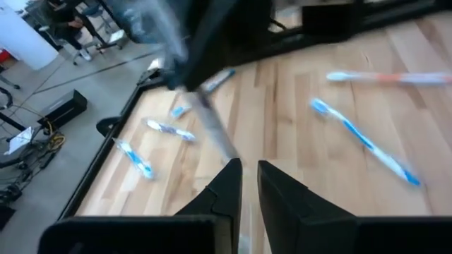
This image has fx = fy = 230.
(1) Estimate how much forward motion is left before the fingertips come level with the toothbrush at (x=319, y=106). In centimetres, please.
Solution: 26.5 centimetres
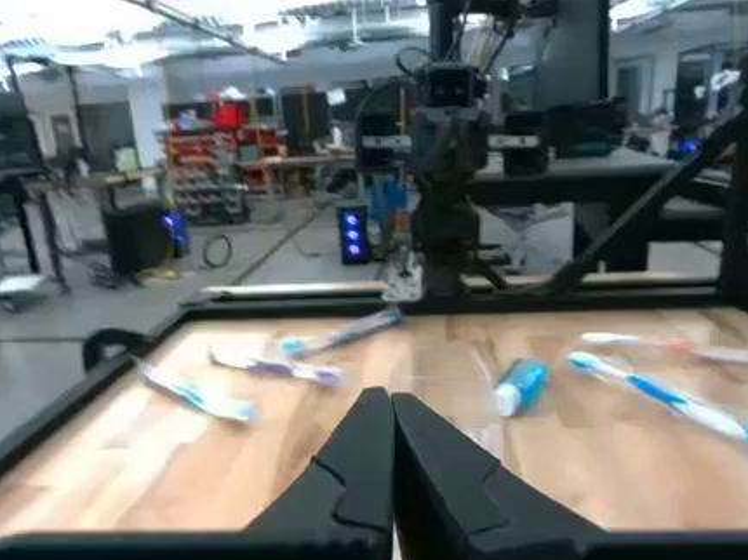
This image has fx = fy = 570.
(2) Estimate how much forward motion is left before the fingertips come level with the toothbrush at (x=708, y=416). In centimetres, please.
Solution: 22.1 centimetres
